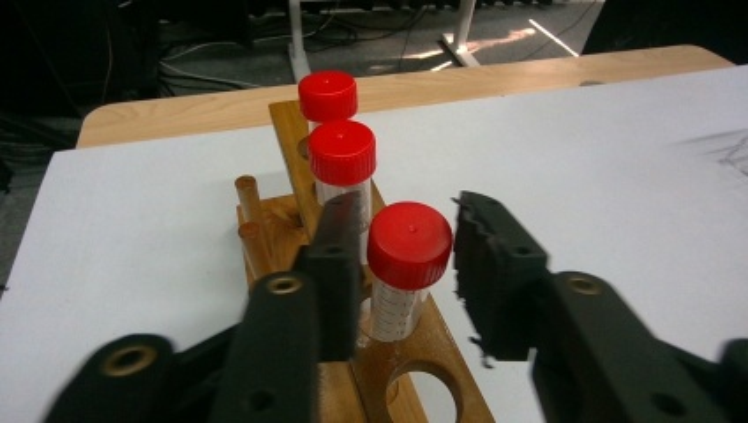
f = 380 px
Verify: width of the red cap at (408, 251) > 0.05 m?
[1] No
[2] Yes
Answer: 1
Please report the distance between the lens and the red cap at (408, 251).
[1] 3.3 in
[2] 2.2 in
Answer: 1
